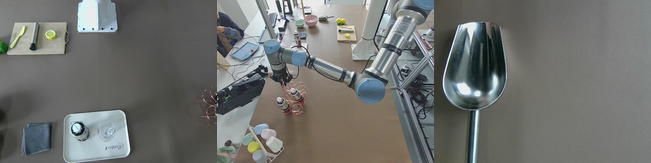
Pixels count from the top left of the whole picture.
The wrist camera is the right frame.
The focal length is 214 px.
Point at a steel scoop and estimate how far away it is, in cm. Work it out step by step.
Position in the image: (475, 69)
Opposite edges: (443, 89), (493, 103)
Span in pixels = sqrt((493 - 443)**2 + (103 - 89)**2) = 52 px
True span ~ 8.0 cm
Depth = focal length * true span / span in pixels = 214 * 8.0 / 52 = 32.9 cm
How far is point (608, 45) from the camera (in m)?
0.38
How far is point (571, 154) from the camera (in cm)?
37.1
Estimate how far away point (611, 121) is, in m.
0.37
